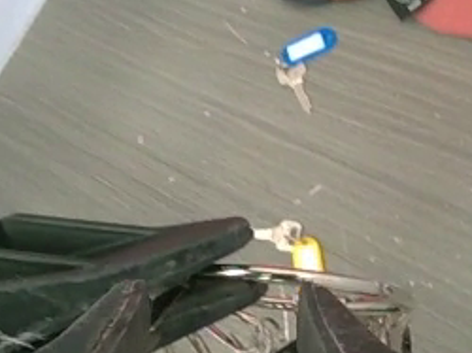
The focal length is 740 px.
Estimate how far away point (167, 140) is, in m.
0.663
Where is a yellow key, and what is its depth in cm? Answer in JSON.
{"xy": [306, 250], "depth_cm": 56.2}
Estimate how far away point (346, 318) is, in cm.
12.0
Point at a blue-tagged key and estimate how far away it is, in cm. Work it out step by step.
Position in the image: (320, 42)
Endpoints: (282, 60), (335, 33)
Apparent size = √((335 − 282)² + (60 − 33)²) = 59 px
Actual size ≈ 4.8 cm
Distance from the camera = focal length × actual size ÷ apparent size = 740 × 4.8 ÷ 59 = 60.2 cm
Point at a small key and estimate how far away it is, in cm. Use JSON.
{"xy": [289, 76], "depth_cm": 62.1}
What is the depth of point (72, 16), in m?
0.771
